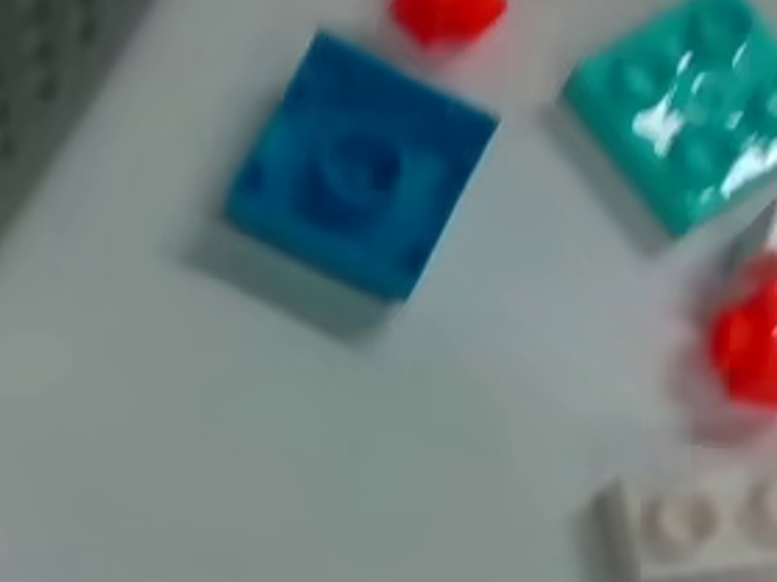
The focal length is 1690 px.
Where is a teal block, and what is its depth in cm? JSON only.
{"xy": [703, 104], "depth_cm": 26.9}
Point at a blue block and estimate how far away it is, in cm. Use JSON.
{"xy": [360, 162], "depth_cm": 26.2}
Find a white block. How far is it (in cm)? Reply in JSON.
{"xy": [733, 530], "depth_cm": 24.9}
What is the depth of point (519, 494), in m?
0.257
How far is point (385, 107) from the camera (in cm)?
26.4
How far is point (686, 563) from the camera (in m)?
0.247
